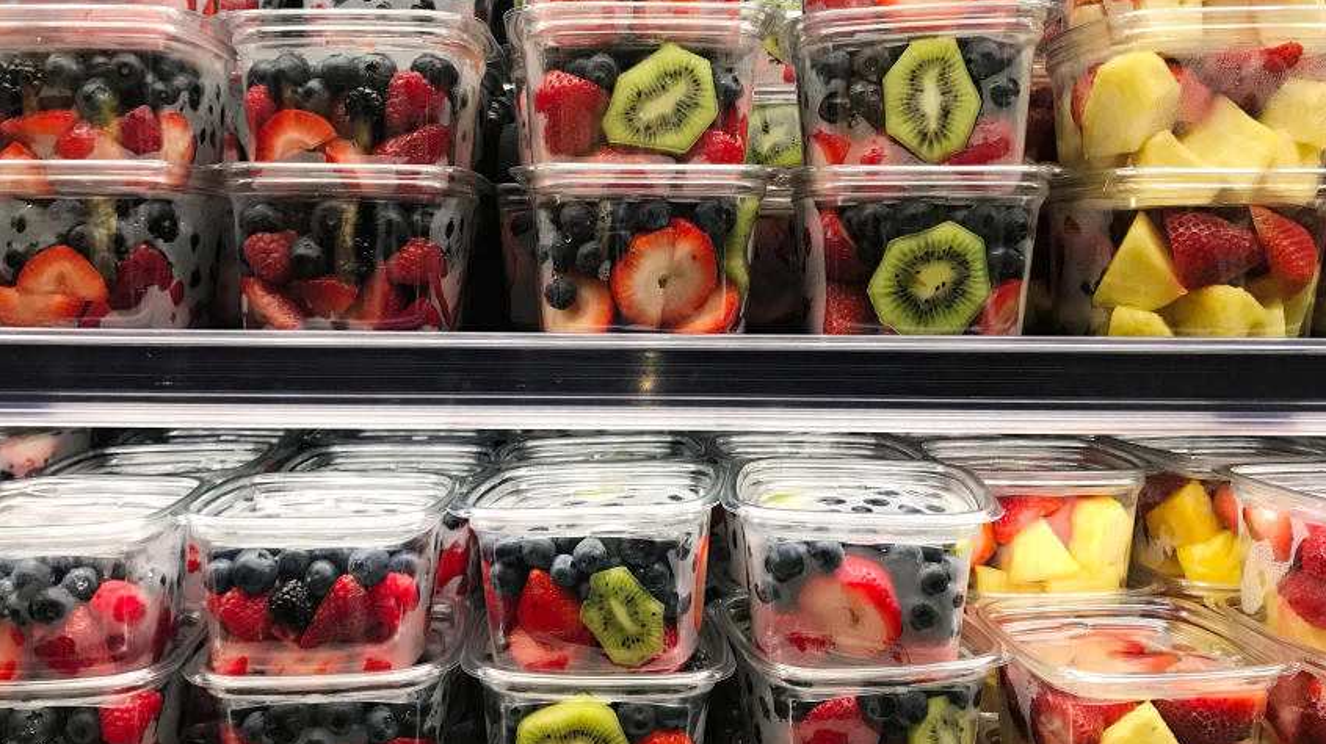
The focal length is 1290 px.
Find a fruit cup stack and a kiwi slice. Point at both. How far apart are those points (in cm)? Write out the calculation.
Fruit cup stack: at (1202, 86), depth ≈ 50.9 cm
Kiwi slice: at (931, 99), depth ≈ 51.2 cm
Gap across the image ≈ 10.6 cm
Depth gap = 51.2 - 50.9 = 0.3 cm
Total distance = sqrt(gap across the image^2 + depth gap^2) = sqrt(10.6^2 + 0.3^2) = 10.6 cm
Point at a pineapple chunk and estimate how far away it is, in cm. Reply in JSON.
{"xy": [1129, 104], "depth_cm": 50.9}
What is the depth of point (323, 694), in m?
0.501
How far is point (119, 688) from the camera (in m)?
0.498
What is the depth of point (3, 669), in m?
0.494
